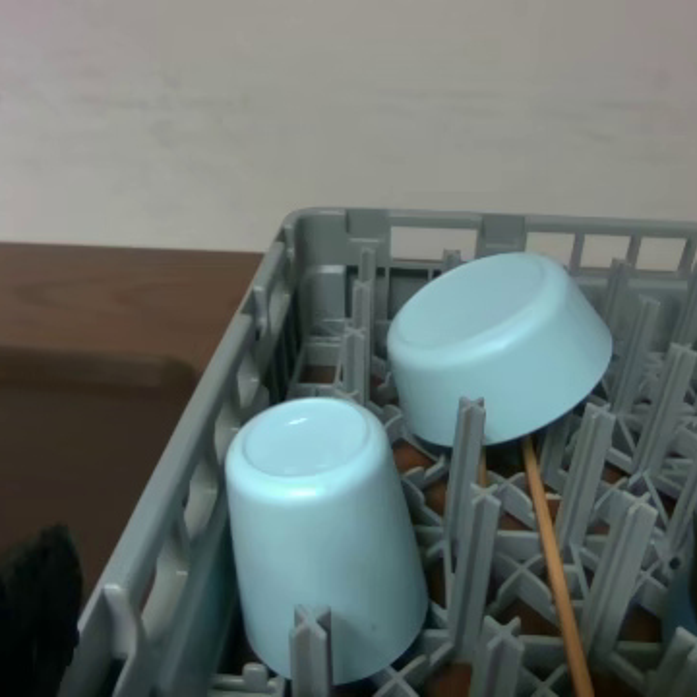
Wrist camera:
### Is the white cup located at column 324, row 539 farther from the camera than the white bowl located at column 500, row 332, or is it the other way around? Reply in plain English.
For the white cup located at column 324, row 539 versus the white bowl located at column 500, row 332, the deeper object is the white bowl.

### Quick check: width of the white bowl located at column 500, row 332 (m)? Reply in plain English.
To grasp the white bowl located at column 500, row 332, the gripper must open about 0.102 m.

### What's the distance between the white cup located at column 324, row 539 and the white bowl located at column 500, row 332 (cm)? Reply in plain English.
The estimated distance from the white bowl located at column 500, row 332 to the white cup located at column 324, row 539 is 12.8 cm.

